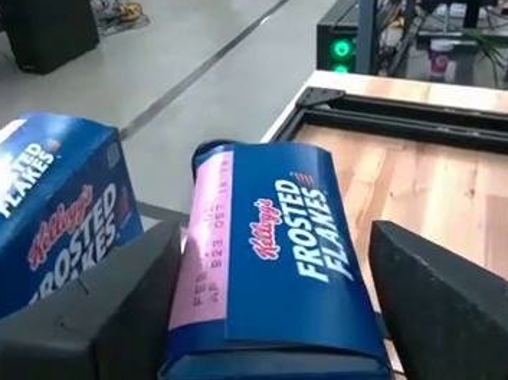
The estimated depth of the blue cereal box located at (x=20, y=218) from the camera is 12.5 centimetres.
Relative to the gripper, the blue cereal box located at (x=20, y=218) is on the left.
